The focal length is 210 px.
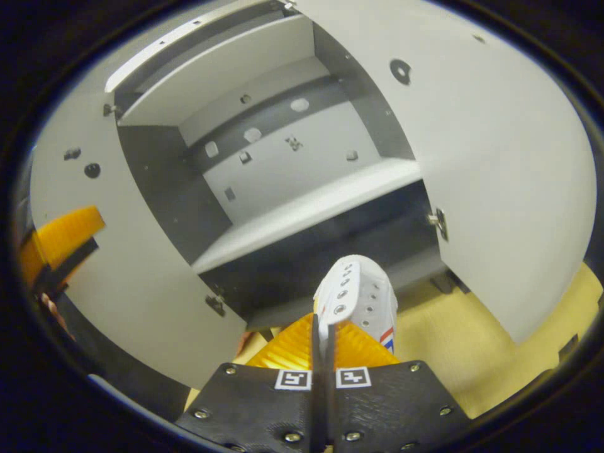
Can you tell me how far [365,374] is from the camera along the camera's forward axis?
2.34 inches

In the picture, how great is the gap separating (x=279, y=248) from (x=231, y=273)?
19.1 cm

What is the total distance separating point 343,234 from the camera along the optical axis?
2.002 feet

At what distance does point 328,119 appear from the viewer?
1.662ft

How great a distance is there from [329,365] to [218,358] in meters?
0.39

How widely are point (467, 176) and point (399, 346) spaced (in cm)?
37.4

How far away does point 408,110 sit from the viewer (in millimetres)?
206

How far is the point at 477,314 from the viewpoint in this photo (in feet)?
0.84

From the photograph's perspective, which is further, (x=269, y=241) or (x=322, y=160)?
(x=322, y=160)

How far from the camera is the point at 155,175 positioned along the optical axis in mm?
410

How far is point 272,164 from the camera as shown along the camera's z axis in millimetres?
582

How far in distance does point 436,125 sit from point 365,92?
26.4 centimetres

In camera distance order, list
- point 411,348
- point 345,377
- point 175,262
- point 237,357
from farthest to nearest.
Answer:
point 237,357 > point 175,262 > point 411,348 > point 345,377

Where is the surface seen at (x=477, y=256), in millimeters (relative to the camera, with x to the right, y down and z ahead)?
(233, 44, 191)

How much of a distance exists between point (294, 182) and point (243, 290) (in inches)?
15.20

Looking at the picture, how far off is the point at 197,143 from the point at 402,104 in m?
0.61

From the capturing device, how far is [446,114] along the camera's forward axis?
139 millimetres

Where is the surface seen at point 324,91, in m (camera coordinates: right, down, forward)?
(0.056, -0.454, 0.467)

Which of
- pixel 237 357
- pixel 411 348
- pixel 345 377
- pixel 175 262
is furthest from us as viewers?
pixel 237 357

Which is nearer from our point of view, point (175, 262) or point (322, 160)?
point (175, 262)

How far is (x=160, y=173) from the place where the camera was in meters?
0.43

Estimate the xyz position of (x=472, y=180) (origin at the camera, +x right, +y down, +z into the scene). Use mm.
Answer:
(183, -60, 155)
